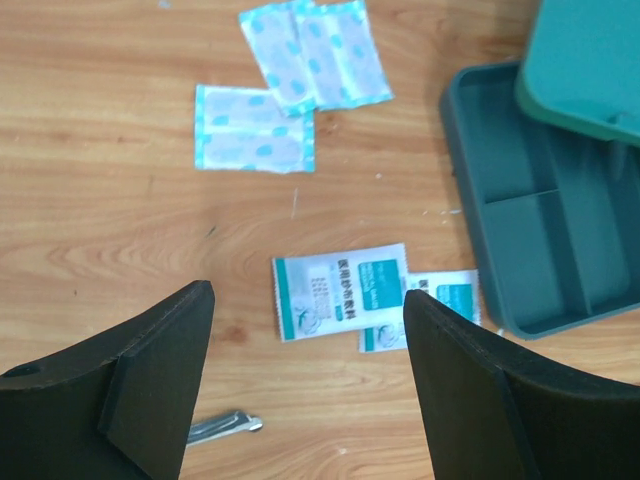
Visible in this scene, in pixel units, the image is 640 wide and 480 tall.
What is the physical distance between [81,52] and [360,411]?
0.326m

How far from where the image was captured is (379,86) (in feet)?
1.131

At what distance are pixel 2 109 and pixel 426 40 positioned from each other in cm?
32.3

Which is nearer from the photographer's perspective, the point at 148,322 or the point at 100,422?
the point at 100,422

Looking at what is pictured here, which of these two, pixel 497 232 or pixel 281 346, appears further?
pixel 497 232

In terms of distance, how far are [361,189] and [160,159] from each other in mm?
150

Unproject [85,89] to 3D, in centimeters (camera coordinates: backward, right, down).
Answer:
(-29.6, -16.4, -10.5)

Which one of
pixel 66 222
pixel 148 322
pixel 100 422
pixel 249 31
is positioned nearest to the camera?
pixel 100 422

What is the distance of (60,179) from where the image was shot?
286 millimetres

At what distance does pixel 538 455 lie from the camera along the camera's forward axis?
2.48 inches

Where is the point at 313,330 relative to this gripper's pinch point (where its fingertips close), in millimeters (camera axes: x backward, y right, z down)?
(-162, 0, 45)

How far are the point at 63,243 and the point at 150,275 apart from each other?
6.0cm

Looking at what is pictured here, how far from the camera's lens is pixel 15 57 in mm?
287

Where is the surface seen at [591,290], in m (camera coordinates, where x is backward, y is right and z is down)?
(-0.373, 0.233, 0.043)

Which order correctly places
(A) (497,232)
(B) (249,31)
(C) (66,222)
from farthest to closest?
(A) (497,232) > (B) (249,31) > (C) (66,222)

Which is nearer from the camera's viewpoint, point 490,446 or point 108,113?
point 490,446

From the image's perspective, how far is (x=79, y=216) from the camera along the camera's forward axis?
28.7cm

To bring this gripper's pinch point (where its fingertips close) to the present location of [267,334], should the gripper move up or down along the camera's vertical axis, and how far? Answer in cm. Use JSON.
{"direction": "down", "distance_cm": 4.8}

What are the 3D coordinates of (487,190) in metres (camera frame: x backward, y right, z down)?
(-0.361, 0.138, -0.041)

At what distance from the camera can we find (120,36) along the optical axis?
12.01 inches

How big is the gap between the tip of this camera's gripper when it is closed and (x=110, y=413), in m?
0.082

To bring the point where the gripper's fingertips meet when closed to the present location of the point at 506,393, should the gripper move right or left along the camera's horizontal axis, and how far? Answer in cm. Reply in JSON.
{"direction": "right", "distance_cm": 3.6}

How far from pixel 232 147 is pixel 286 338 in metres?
0.143

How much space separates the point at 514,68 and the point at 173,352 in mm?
361

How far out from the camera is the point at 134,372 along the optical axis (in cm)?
8.4

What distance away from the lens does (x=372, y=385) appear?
1.059ft

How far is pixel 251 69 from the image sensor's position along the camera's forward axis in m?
0.325
